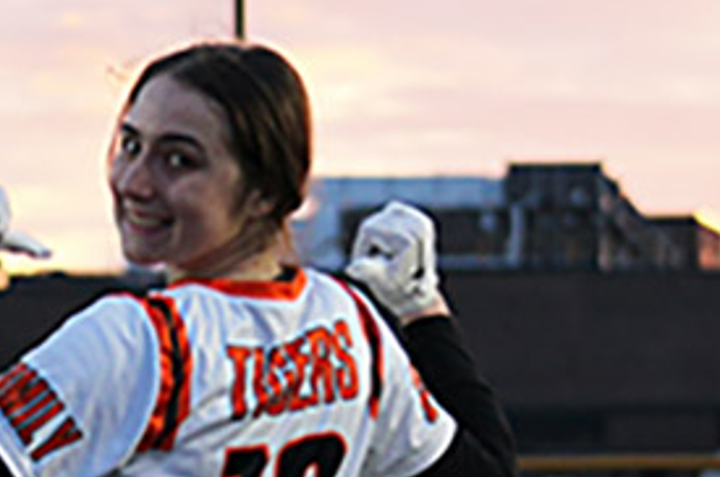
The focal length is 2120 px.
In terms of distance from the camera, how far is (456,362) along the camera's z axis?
3010mm

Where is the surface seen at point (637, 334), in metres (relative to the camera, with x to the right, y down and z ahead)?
(6.60, 2.29, 51.28)

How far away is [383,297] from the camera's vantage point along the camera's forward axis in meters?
3.01

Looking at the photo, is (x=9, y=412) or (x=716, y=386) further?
(x=716, y=386)

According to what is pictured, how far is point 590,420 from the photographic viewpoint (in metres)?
51.4

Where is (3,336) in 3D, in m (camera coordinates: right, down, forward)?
(-8.48, 2.33, 50.10)

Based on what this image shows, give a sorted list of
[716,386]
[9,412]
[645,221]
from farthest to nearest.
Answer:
[645,221]
[716,386]
[9,412]

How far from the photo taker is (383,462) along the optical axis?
2659 mm

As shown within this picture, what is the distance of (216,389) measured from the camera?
2334 millimetres

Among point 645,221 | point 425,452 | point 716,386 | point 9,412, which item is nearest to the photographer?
point 9,412

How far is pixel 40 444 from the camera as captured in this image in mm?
2248

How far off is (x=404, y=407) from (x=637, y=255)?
61172 millimetres

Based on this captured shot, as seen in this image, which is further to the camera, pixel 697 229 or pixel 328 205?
pixel 697 229

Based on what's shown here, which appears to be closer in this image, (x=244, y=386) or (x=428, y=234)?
(x=244, y=386)

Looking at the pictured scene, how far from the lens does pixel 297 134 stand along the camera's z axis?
2.53 m

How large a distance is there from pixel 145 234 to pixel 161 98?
0.16 meters

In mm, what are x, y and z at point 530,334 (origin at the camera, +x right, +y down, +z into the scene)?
(4048, 2288, 51066)

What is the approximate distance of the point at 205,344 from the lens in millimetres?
2345

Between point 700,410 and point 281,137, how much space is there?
163ft

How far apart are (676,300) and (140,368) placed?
4980 cm

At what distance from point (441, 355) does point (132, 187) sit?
709 millimetres

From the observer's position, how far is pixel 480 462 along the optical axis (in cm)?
281

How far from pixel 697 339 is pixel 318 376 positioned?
49.6m
